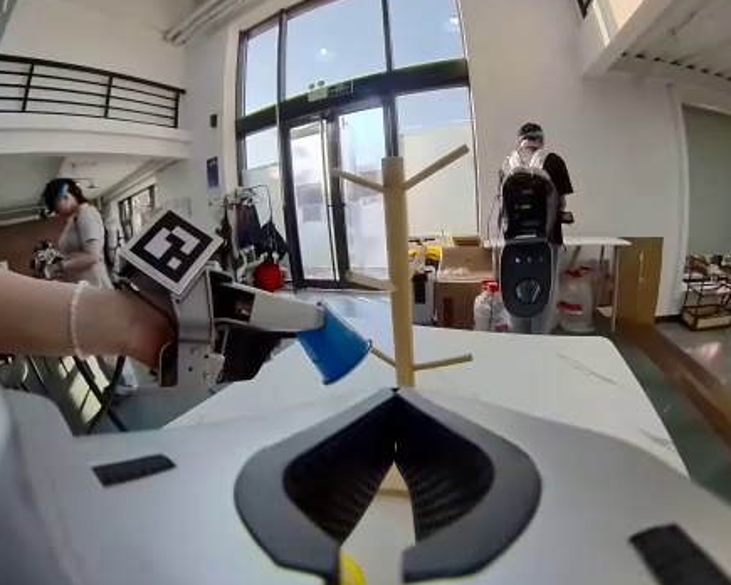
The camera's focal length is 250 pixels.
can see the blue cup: Yes
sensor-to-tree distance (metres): 0.236
